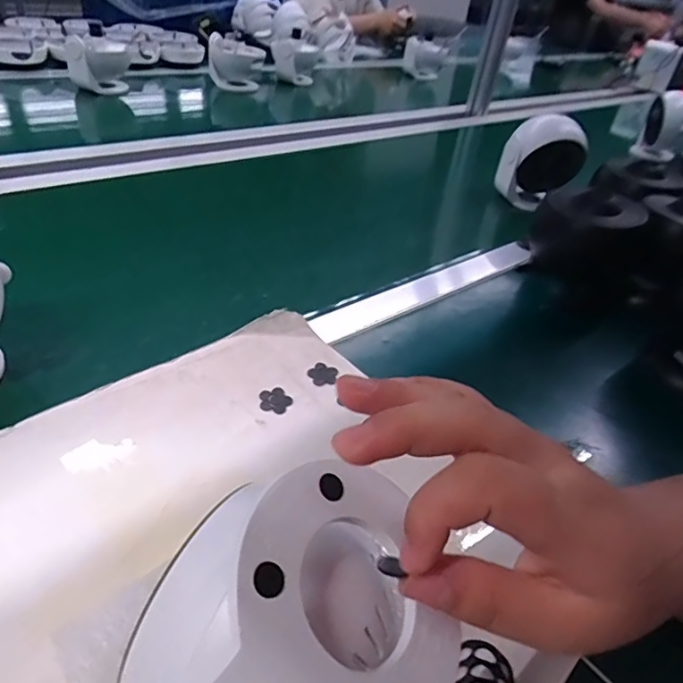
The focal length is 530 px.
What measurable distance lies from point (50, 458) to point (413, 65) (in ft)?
5.126

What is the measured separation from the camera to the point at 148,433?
0.379 m

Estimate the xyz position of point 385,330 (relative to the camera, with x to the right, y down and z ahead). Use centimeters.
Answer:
(4.4, -1.1, 52.3)

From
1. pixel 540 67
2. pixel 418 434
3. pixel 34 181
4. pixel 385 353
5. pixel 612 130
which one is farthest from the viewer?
pixel 540 67

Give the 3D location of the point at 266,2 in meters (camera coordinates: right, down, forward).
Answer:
(-0.217, -0.988, 1.536)

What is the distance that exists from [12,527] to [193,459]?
11.1 centimetres

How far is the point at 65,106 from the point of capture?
3.750ft

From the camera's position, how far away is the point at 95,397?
0.397 metres

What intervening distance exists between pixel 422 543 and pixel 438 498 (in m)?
0.014

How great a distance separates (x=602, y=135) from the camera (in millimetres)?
2081

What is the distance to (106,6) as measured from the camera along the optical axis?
1680mm

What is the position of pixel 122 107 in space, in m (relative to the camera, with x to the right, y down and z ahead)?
(-0.451, -0.482, 1.087)

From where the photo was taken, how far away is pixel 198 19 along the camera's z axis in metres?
1.591

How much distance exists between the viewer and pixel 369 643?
19.3cm

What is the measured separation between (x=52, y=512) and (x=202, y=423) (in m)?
0.112

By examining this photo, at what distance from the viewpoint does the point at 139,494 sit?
0.339 meters

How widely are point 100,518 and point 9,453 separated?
3.31 inches

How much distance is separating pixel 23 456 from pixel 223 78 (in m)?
1.110

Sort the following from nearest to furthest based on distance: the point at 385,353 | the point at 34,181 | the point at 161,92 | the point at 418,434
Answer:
the point at 418,434
the point at 385,353
the point at 34,181
the point at 161,92

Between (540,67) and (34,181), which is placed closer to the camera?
(34,181)

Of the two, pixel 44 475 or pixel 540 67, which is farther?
pixel 540 67

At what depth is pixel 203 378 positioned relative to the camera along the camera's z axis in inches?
17.11

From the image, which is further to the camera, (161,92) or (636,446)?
(161,92)
